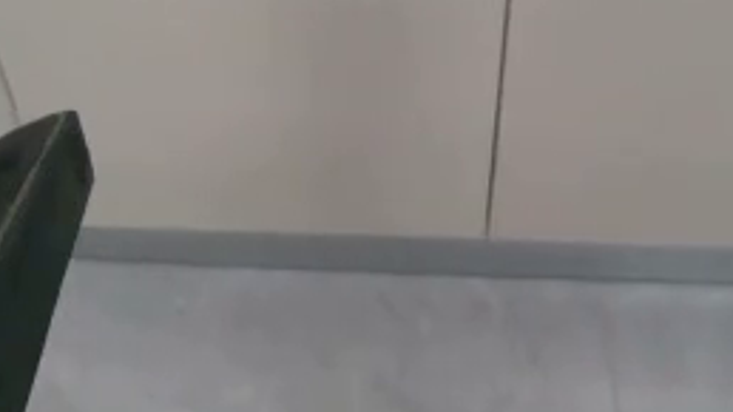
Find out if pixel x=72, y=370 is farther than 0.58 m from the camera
Yes

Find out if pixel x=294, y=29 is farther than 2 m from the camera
No

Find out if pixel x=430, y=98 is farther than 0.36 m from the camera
Yes

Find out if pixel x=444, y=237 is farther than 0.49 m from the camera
Yes

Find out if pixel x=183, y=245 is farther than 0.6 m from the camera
Yes

